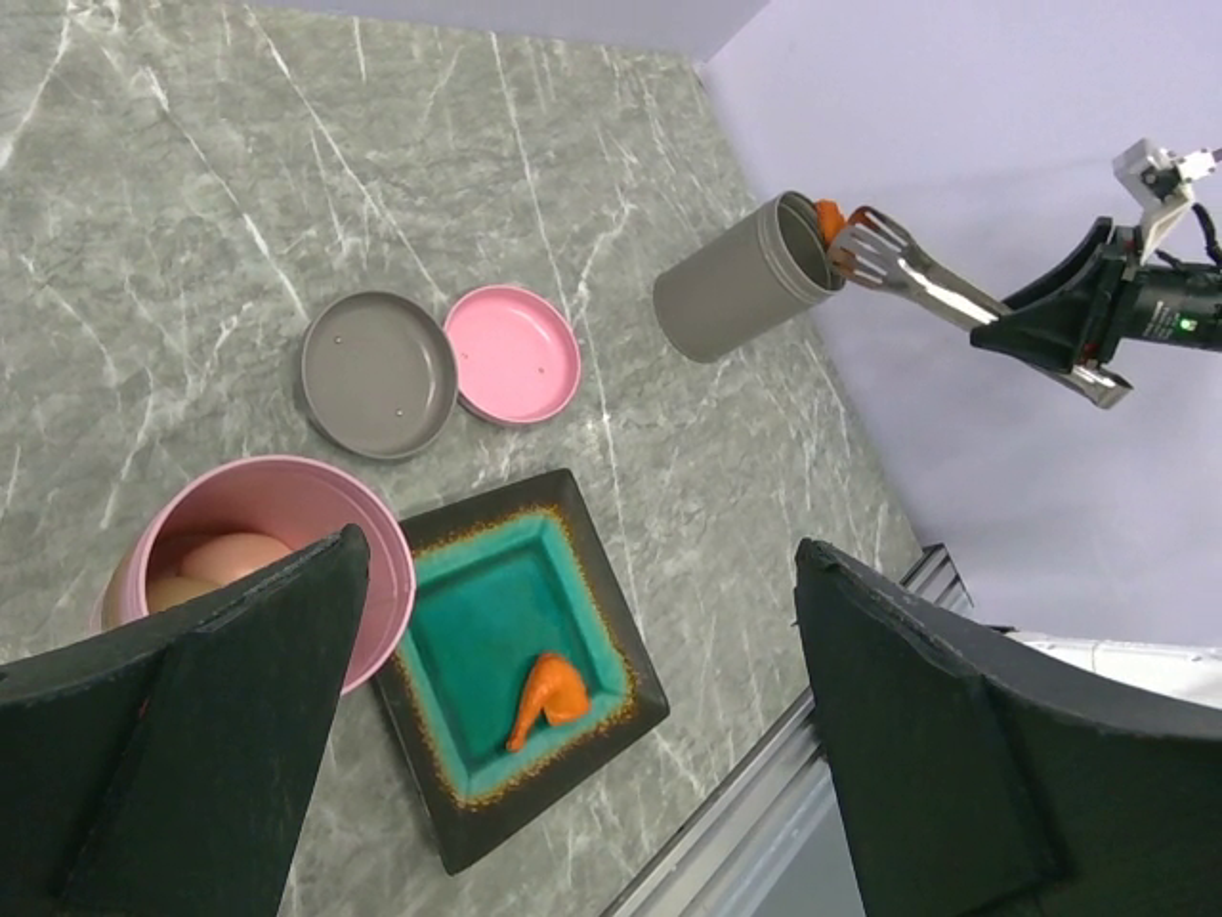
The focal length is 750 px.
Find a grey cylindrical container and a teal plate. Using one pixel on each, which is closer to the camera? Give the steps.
Grey cylindrical container: at (766, 268), depth ≈ 64.1 cm
Teal plate: at (516, 577), depth ≈ 53.7 cm
Depths: 53.7 < 64.1
Answer: teal plate
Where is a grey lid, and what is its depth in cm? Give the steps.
Pixel: (379, 373)
Edge pixels: (379, 293), (379, 457)
Size in pixels = 457 − 293 = 164 px
Actual size ≈ 11.1 cm
Distance from the camera = focal length × actual size / size in pixels = 750 × 11.1 / 164 = 50.8 cm
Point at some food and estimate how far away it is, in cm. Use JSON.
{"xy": [554, 692], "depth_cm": 50.9}
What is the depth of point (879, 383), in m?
0.966
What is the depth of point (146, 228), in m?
0.455
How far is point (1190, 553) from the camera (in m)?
0.793
